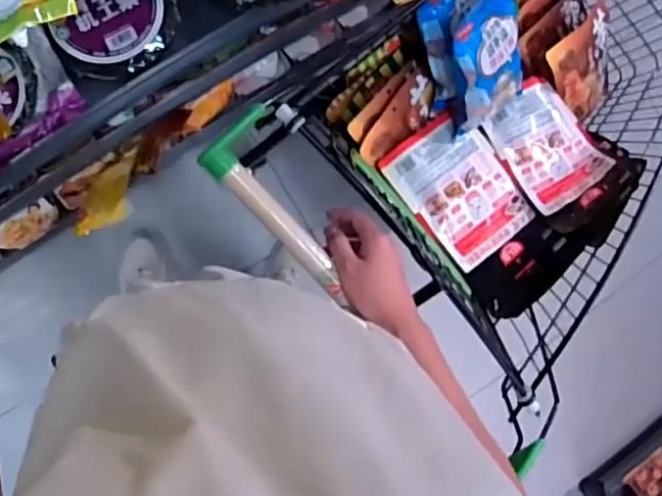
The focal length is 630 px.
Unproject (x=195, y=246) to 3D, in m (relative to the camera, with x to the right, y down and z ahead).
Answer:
(-0.362, -0.005, 1.654)

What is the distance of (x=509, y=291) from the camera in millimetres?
960

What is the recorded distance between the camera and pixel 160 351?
370 millimetres

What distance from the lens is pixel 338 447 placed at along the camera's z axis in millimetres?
298

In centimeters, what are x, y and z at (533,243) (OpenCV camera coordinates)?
(33.6, -1.5, 99.3)

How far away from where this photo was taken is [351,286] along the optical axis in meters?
0.620

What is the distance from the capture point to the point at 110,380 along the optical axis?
365 millimetres

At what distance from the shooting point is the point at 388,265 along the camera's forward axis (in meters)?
0.641

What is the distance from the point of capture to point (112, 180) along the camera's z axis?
1.307 m

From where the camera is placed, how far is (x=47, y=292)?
1626 mm

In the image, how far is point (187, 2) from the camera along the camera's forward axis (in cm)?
90.9
